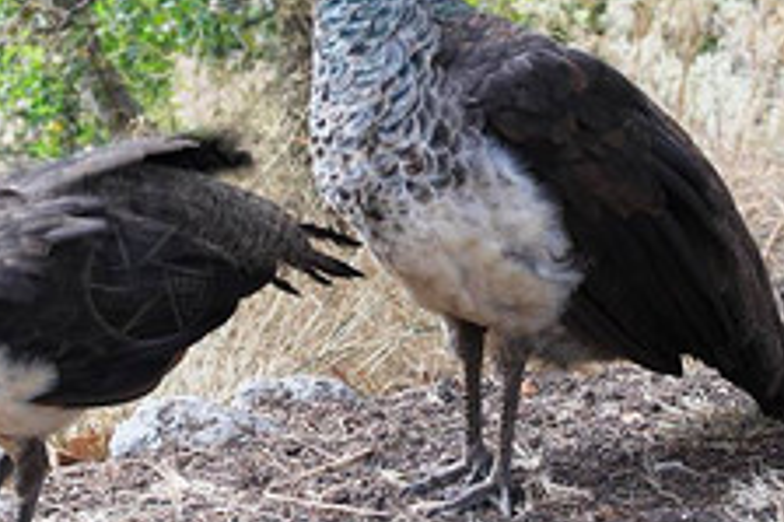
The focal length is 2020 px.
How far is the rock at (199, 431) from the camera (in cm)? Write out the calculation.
Edges: (108, 442), (270, 425)
Physical size: about 38.7 cm
Size in the image = sqrt((270 - 108)^2 + (442 - 425)^2) = 163 px
Distance from the camera = focal length * physical size / size in the image = 2020 * 38.7 / 163 = 479.6 cm
